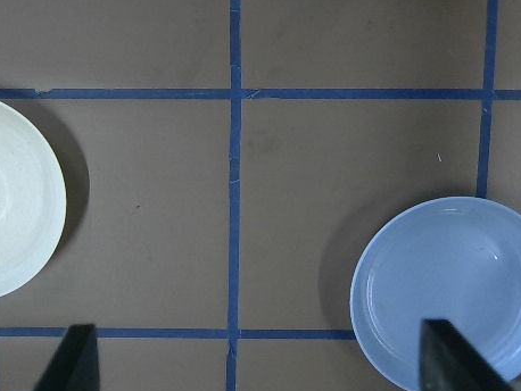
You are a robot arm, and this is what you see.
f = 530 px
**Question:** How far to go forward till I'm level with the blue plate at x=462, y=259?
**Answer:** About 35 cm along the axis.

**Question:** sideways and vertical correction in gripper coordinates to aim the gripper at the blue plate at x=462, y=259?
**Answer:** The gripper should go 23 cm to the right and 9 cm down.

